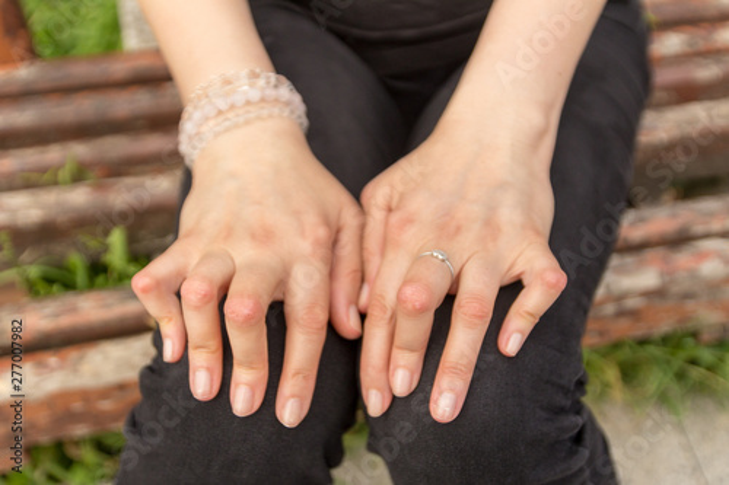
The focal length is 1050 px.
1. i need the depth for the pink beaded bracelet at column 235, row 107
Maybe 21.5 in.
